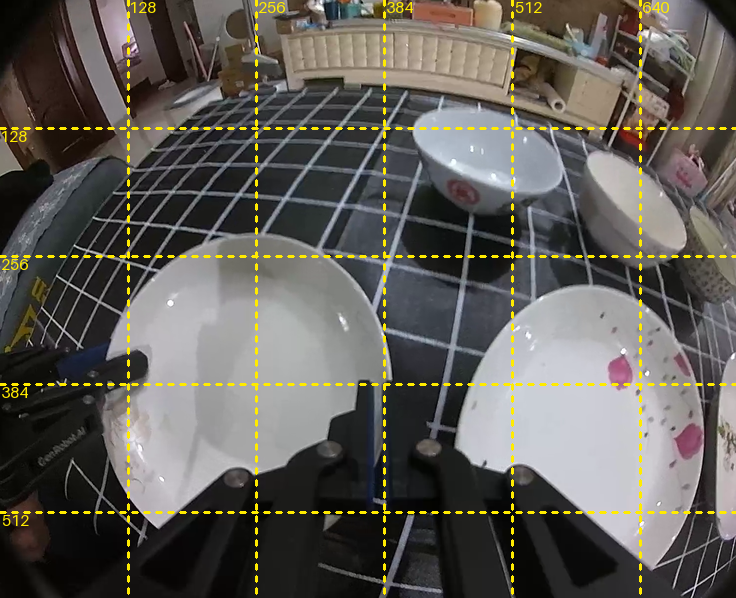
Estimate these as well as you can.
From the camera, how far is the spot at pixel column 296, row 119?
Approximately 32.3 cm
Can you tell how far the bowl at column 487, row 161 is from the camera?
Approximately 22.7 cm
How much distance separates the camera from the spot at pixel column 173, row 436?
Approximately 14.2 cm
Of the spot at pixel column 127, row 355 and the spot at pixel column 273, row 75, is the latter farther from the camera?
Yes
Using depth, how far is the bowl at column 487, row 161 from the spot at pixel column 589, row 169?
Approximately 9.0 cm
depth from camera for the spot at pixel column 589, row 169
Approximately 17.3 cm
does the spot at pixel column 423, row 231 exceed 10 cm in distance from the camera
Yes
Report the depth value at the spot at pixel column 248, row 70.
Approximately 121.8 cm
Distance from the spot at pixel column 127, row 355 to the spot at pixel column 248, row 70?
Approximately 177.4 cm
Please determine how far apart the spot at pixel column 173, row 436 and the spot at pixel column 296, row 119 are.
Approximately 35.9 cm
